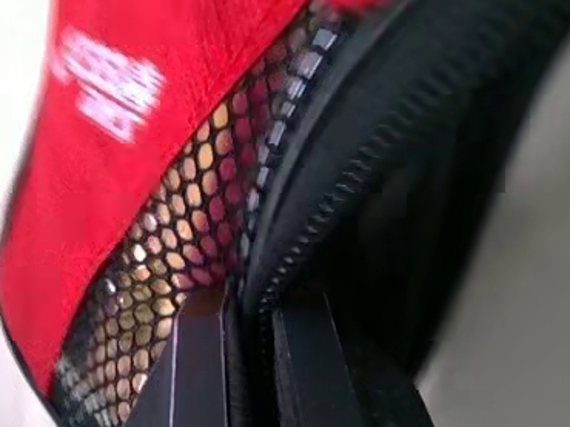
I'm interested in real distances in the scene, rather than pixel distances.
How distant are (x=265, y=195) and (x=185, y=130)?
2.4cm

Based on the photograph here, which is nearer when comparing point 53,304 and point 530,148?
point 530,148

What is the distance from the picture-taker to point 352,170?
0.079 meters

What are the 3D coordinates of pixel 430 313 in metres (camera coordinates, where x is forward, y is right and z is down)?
(0.092, 0.021, 0.015)

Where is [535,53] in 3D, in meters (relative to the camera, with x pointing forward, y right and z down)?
(0.086, 0.032, -0.021)

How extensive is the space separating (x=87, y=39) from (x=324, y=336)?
0.270 feet

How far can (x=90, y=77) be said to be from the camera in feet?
0.391

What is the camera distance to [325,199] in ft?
0.260

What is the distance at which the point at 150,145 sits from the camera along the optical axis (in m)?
0.106

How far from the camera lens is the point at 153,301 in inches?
4.22

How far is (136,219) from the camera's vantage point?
109mm

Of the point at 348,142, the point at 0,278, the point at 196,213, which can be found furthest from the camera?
the point at 0,278

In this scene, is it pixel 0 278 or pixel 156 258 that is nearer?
pixel 156 258

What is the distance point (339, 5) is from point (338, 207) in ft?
0.091

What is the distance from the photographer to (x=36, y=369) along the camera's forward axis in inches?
5.30

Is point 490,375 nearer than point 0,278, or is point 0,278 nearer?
point 490,375

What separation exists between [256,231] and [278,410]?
1.00 inches

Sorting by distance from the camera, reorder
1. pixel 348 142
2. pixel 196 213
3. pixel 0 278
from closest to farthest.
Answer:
1. pixel 348 142
2. pixel 196 213
3. pixel 0 278

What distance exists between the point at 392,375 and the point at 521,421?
34mm

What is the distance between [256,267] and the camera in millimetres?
86

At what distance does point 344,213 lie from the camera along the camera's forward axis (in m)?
0.082

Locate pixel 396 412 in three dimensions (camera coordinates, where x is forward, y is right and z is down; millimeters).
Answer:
(66, 12, 21)
